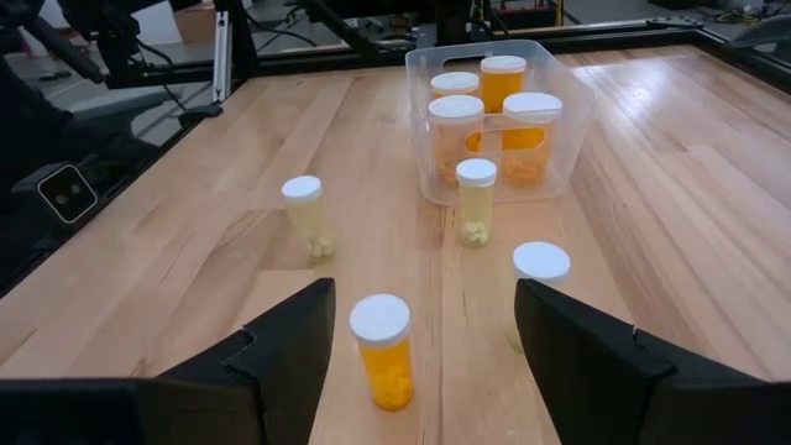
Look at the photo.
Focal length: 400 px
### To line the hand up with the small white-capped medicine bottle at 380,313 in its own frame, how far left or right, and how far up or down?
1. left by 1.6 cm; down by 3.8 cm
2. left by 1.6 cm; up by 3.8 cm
1

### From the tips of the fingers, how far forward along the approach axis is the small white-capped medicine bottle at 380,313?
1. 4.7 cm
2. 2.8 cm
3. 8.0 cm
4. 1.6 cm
1

